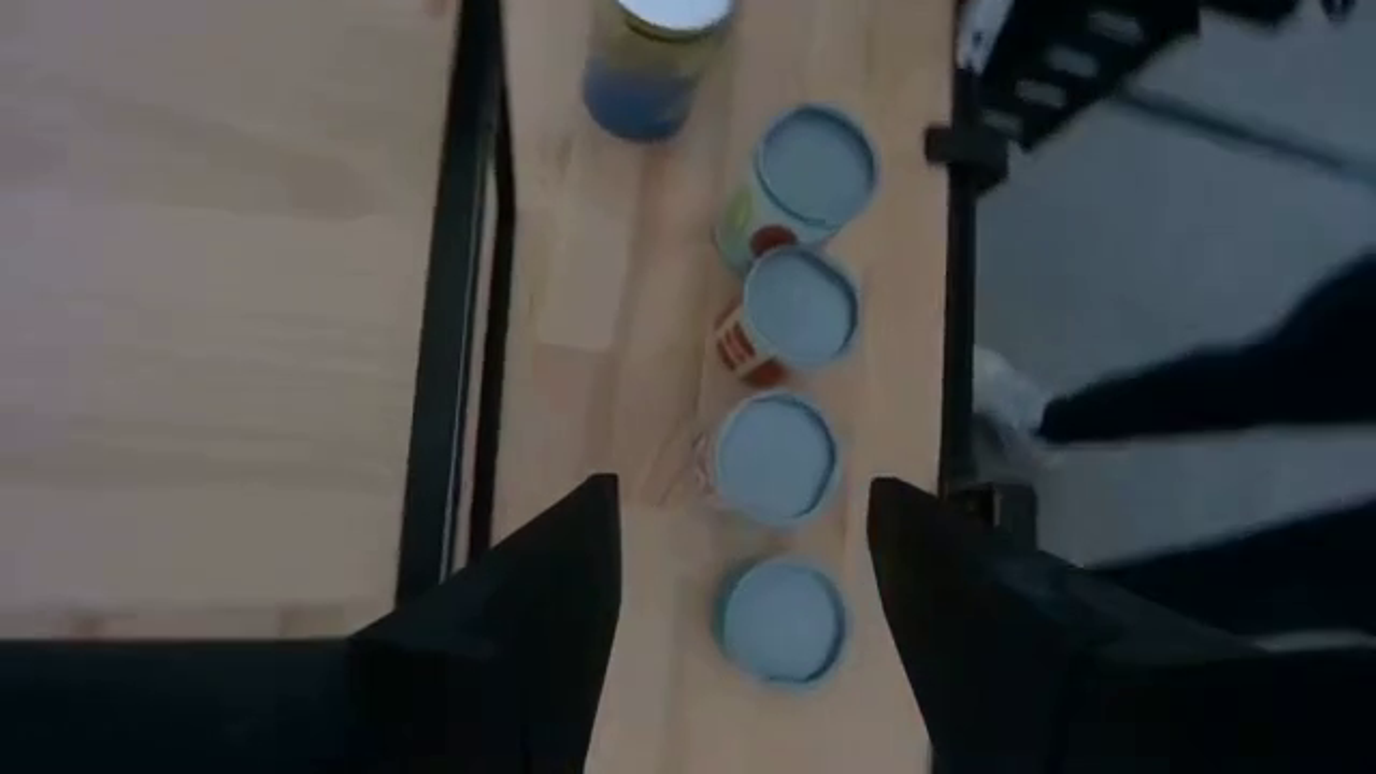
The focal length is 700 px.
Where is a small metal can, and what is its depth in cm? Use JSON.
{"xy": [656, 35], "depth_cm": 32.4}
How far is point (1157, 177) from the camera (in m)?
1.663
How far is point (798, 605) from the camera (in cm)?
35.4
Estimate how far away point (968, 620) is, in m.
0.076
